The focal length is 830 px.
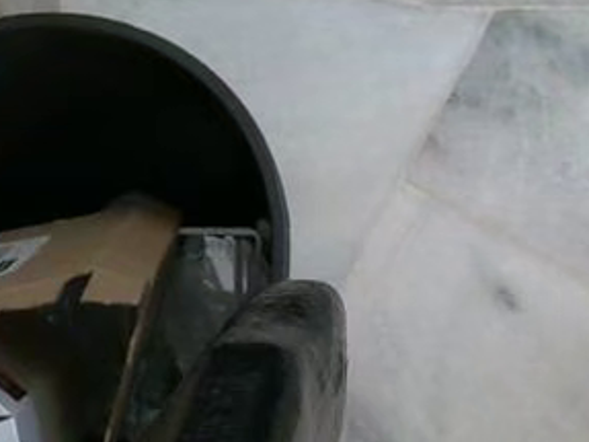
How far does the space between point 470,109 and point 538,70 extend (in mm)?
73

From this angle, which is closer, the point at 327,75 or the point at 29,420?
the point at 29,420

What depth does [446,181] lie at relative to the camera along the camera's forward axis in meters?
0.73

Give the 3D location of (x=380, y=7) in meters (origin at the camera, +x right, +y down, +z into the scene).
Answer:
(0.081, -0.196, 0.793)

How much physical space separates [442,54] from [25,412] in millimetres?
505

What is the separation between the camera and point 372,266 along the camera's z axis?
2.351ft

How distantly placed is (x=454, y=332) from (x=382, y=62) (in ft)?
0.84

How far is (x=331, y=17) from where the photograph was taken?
0.80 m

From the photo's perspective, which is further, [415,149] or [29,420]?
[415,149]

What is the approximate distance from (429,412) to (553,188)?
0.22 meters

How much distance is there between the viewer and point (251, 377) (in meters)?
0.07

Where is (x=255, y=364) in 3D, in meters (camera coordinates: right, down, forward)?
(-0.003, 0.012, 0.069)

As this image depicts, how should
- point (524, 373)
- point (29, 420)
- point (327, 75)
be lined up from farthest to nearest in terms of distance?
1. point (327, 75)
2. point (524, 373)
3. point (29, 420)

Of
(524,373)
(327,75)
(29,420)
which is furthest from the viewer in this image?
(327,75)

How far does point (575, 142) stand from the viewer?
72.9 centimetres

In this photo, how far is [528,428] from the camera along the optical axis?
0.66 meters

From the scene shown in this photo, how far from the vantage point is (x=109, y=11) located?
83.2 cm

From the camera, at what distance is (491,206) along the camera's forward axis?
0.72 metres

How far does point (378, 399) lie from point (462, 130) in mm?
251

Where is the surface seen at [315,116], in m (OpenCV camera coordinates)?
(0.019, -0.093, 0.769)

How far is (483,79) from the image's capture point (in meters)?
0.76

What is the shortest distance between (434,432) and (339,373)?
59.7 cm
